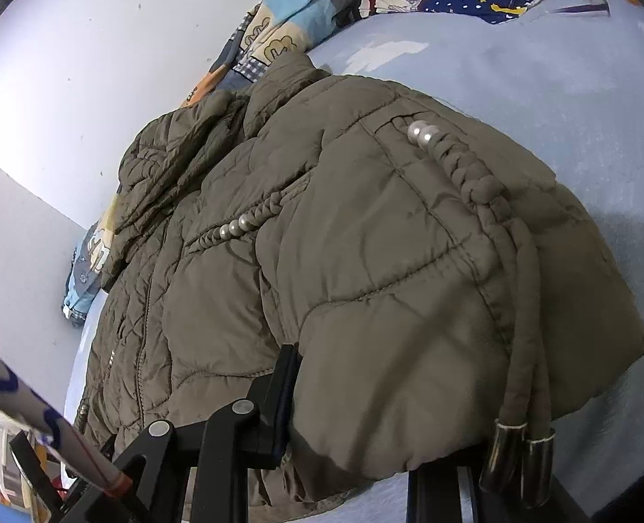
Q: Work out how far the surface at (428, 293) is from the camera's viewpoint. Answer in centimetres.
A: About 7.0 cm
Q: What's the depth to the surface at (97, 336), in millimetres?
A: About 324 mm
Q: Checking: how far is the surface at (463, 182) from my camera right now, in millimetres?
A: About 81 mm
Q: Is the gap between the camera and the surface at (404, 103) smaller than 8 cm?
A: Nope
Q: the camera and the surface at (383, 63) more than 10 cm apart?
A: Yep
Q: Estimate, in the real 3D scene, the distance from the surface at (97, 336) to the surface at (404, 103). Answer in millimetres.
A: About 482 mm
